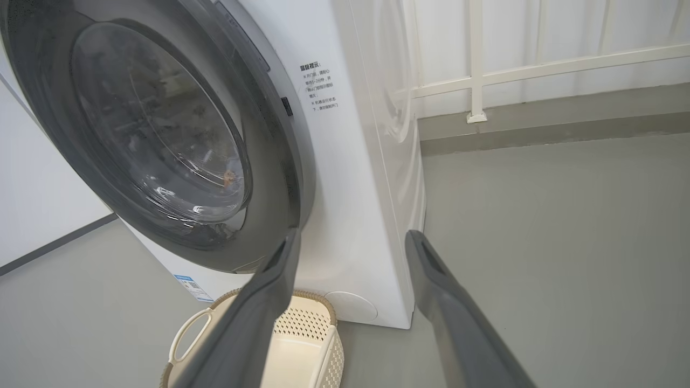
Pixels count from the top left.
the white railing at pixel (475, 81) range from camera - 86.8 cm
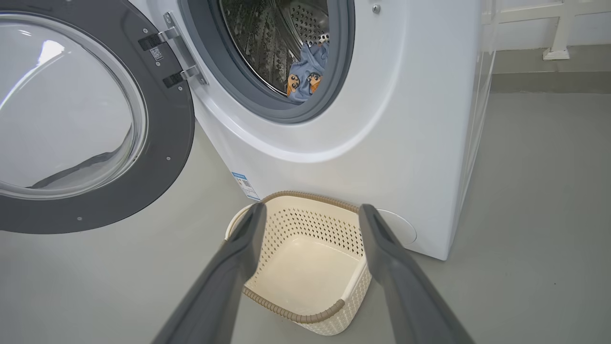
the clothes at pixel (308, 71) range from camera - 42.1 cm
